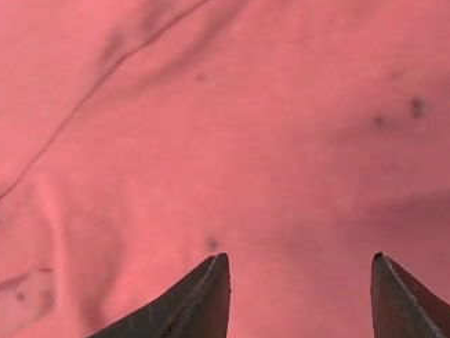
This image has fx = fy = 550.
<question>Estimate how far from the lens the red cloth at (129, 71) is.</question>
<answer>0.206 m.</answer>
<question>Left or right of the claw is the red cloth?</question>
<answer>Left.</answer>
